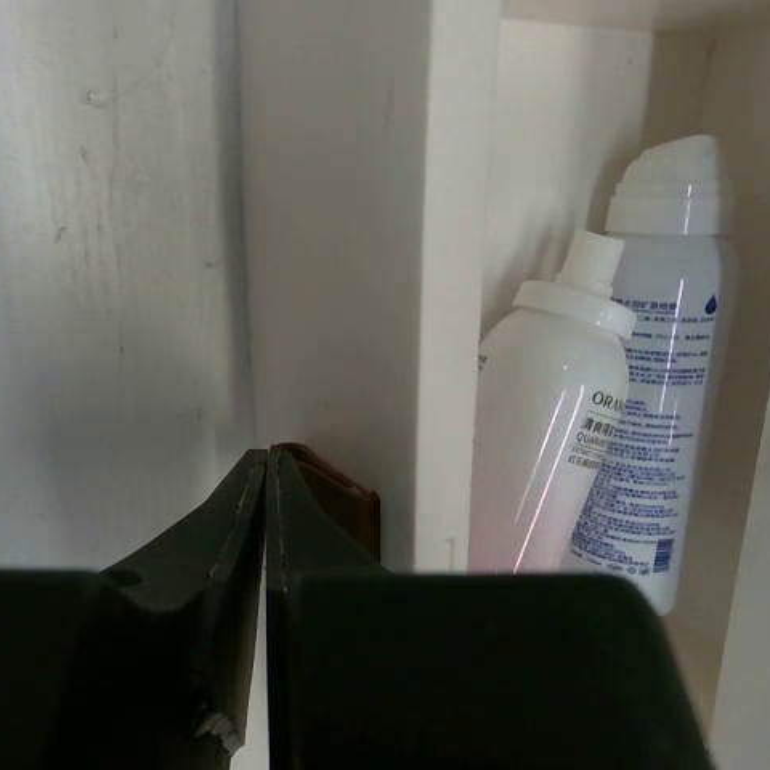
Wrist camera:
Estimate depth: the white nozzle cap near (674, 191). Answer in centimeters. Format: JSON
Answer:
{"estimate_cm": 17.8}
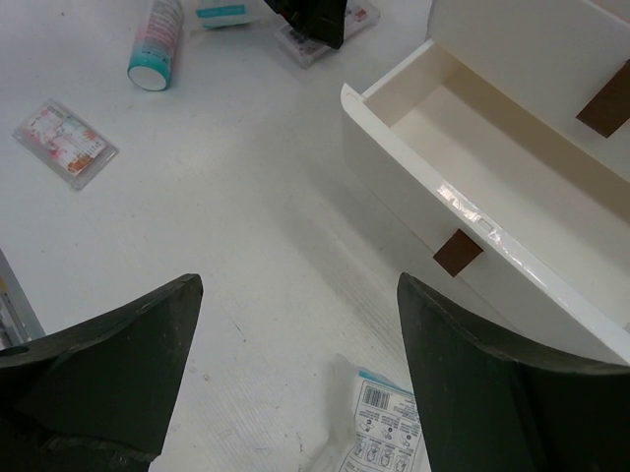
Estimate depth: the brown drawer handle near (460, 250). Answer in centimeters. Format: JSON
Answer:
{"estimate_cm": 24.7}
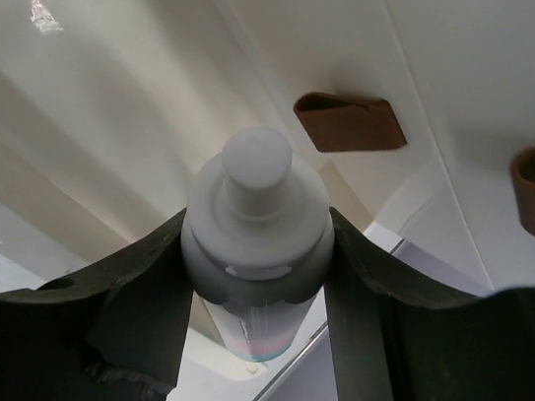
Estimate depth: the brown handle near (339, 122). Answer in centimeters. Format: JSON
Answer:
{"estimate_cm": 13.0}
